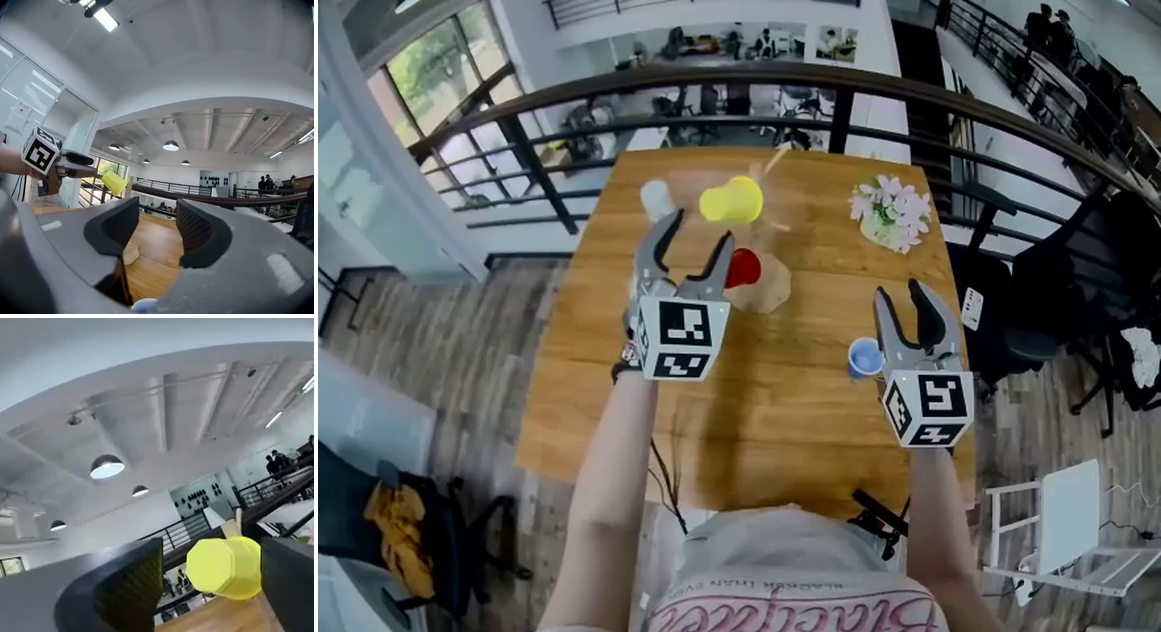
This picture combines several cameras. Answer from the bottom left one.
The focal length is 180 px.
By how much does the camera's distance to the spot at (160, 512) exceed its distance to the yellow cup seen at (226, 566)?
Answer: 22.4ft
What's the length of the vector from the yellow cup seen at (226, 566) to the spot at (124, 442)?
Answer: 17.9ft
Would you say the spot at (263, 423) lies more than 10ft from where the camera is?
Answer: Yes
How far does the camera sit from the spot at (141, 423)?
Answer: 15.9ft
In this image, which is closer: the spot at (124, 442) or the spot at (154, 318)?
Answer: The spot at (154, 318)
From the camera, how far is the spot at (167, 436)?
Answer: 19.8ft
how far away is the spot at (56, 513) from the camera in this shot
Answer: 22.3ft
